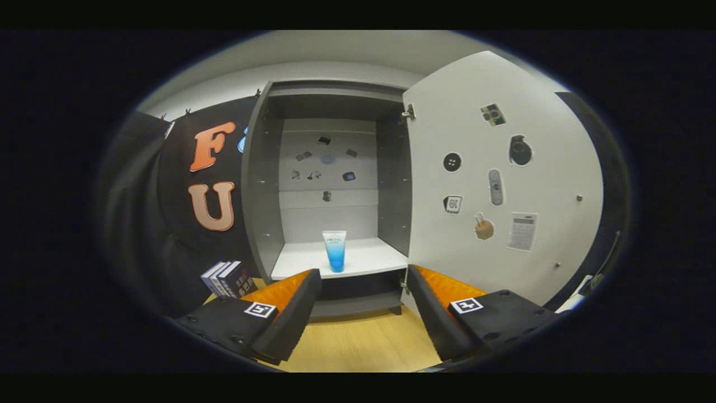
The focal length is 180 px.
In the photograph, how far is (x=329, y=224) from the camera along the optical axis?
70.2cm

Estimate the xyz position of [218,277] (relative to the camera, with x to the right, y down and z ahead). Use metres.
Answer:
(-0.464, 0.257, 0.416)

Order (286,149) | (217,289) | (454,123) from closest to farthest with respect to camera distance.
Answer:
(454,123) < (217,289) < (286,149)

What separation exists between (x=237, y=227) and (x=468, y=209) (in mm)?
997

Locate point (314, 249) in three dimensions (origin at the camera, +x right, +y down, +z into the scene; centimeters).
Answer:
(-16.4, 15.8, 59.5)

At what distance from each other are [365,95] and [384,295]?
785 mm

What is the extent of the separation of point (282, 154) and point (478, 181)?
0.633 metres

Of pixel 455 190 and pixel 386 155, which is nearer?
pixel 455 190

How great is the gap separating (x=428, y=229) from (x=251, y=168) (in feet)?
1.385

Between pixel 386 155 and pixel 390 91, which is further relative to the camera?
pixel 386 155

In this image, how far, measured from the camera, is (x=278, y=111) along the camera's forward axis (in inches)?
18.60

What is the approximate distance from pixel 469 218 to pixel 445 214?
2.51 inches

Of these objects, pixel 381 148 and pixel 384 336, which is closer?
pixel 384 336

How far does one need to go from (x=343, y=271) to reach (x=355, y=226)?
31.0cm

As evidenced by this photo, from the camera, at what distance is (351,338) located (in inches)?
16.77

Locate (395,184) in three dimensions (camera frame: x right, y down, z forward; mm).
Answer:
(112, -91, 598)

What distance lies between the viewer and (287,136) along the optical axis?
60.9 centimetres

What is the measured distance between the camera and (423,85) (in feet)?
1.127

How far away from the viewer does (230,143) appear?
0.770 m

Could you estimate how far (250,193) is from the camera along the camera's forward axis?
0.318 metres

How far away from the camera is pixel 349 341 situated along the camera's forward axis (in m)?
0.410

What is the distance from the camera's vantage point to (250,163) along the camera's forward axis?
1.035ft

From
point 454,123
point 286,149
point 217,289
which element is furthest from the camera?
point 286,149
